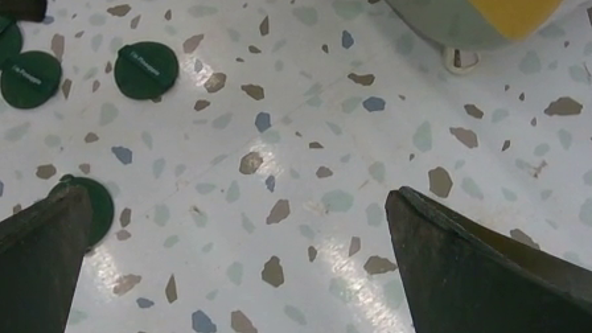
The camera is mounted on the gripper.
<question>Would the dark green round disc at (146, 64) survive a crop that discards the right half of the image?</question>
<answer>yes</answer>
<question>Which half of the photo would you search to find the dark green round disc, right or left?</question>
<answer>left</answer>
